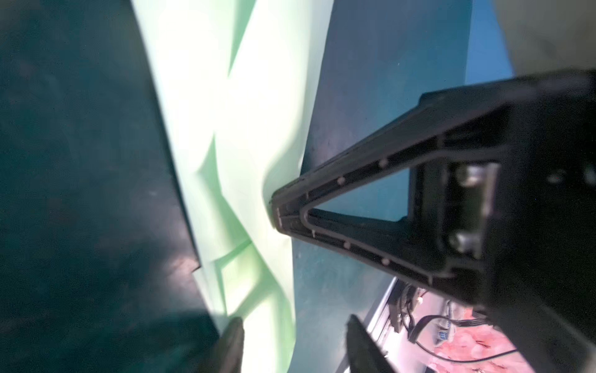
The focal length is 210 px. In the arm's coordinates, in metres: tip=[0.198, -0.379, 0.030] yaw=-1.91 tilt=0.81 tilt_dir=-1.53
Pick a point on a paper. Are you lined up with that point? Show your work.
Paper: pixel (226, 145)
Going straight down, the gripper lands at: (267, 297)
Gap right in the picture ~ -0.019 m
Gap up in the picture ~ 0.071 m
Picture right, in the arm's axes = (cos(yaw), sin(yaw)) = (cos(-1.91), sin(-1.91)) = (-0.333, -0.943)
Picture up, in the arm's axes = (-sin(yaw), cos(yaw)) = (0.943, -0.333)
Move = gap right * picture right + gap up * picture up = -0.019 * (-0.333, -0.943) + 0.071 * (0.943, -0.333) = (0.073, -0.006) m
Goal = tip + move = (0.198, -0.379) + (0.073, -0.006) = (0.271, -0.385) m
Length of the move = sqrt(0.073**2 + (-0.006)**2) = 0.073 m
Lined up (within 0.02 m)? 0.073 >= 0.02, so no
